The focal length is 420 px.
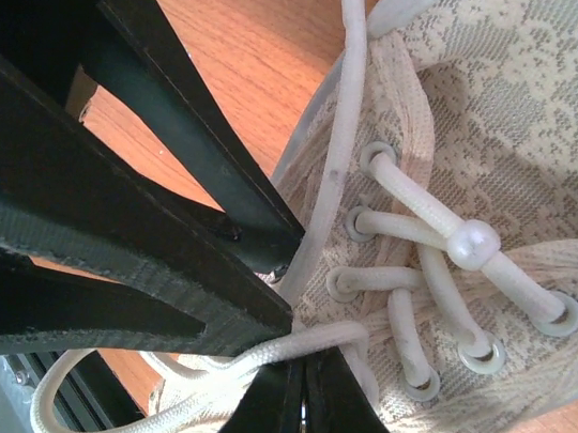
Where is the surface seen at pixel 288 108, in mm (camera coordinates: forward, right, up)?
(162, 0, 42)

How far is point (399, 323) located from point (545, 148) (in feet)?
0.157

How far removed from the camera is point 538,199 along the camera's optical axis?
90mm

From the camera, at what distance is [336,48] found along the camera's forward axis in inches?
5.76

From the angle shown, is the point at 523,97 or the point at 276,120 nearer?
the point at 523,97

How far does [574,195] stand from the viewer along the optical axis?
0.277 feet

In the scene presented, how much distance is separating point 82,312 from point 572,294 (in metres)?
0.090

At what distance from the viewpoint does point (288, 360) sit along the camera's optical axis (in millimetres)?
79

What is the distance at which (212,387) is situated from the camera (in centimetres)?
10.6

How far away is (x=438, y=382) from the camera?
8.7cm

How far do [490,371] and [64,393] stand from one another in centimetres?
34.0

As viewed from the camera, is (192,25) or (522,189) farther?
(192,25)

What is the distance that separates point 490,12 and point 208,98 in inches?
2.21

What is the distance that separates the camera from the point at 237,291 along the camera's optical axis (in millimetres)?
72

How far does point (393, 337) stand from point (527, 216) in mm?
40

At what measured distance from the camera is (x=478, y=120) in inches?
3.70

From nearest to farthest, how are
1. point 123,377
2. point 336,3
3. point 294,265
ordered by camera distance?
point 294,265 → point 336,3 → point 123,377

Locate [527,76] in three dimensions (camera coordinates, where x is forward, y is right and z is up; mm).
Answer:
(83, 49, 29)

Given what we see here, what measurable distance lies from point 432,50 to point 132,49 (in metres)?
0.058

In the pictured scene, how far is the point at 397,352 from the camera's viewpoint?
89 mm

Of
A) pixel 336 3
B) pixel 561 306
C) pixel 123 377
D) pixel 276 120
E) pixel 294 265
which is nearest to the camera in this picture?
pixel 561 306

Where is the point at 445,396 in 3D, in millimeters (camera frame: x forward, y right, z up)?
(87, 33, -37)

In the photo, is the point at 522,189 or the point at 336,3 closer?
the point at 522,189
